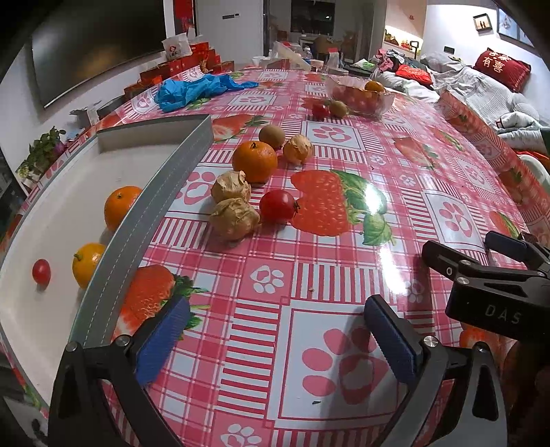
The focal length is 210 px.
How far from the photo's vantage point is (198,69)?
1.557 feet

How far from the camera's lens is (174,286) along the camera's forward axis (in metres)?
0.119

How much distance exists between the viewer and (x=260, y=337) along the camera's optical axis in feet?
0.339

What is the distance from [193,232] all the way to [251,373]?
0.331ft

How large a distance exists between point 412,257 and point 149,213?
0.192 metres

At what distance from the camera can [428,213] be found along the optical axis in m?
0.159

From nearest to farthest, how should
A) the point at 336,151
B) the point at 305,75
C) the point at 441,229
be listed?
1. the point at 441,229
2. the point at 336,151
3. the point at 305,75

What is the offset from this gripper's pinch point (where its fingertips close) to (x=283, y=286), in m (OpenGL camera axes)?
(0.004, 0.005, 0.009)

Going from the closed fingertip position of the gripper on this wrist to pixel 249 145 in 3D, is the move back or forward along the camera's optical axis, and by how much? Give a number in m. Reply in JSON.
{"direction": "forward", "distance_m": 0.027}

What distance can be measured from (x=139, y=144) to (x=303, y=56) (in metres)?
1.245

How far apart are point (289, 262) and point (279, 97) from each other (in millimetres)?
330

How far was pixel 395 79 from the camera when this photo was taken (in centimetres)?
145.3

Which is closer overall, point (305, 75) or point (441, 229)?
point (441, 229)

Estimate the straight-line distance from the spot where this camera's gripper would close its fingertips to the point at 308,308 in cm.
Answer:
2.6

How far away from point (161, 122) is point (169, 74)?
6.133 feet

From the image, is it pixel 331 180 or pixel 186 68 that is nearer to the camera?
pixel 331 180

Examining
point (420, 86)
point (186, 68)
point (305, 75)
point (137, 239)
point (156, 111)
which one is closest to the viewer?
point (137, 239)

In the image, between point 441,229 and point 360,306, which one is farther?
point 441,229

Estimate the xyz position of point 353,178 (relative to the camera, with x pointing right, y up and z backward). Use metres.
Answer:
(0.071, 0.053, -0.182)

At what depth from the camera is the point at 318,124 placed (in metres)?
0.253

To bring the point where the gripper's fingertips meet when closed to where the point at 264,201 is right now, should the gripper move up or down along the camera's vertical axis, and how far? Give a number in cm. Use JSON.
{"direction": "up", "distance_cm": 5.7}

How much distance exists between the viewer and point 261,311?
0.112m

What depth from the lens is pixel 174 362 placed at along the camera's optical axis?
91mm

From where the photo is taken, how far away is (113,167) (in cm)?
19.6

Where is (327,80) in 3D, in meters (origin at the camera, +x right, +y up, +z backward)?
(0.084, 0.254, -0.275)

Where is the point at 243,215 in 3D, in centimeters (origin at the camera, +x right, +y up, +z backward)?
(-2.0, 1.2, -12.6)

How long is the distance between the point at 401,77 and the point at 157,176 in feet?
8.212
